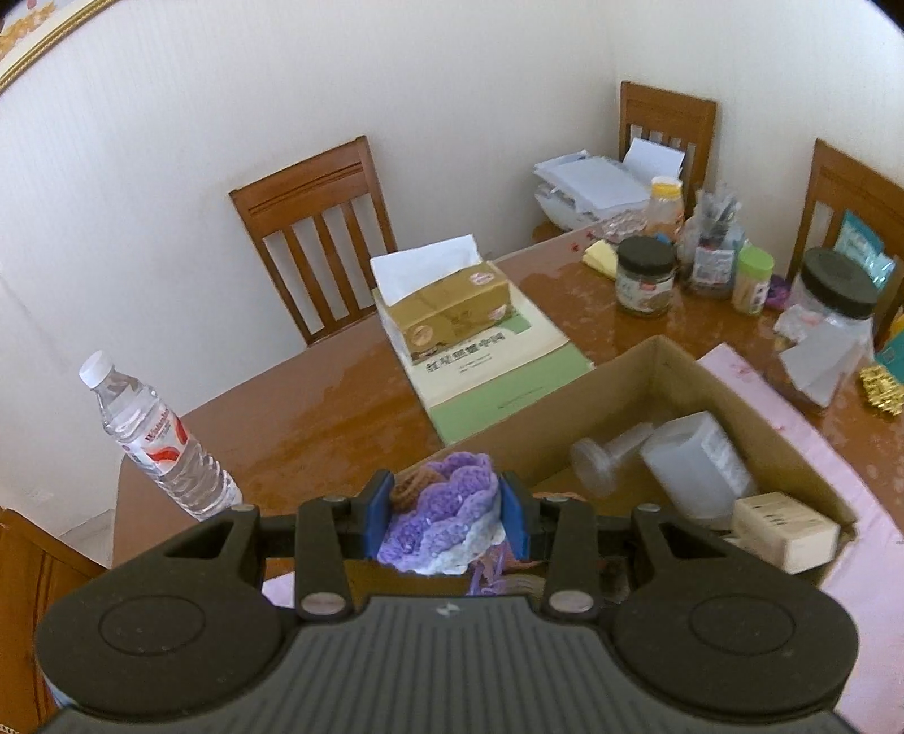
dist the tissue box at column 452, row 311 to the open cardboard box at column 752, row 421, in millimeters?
307 millimeters

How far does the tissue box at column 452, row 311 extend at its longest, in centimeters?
13.1 centimeters

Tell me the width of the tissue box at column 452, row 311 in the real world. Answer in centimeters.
7.2 centimeters

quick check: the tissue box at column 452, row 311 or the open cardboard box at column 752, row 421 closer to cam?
the open cardboard box

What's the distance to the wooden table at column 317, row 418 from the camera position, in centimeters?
47.1 centimeters

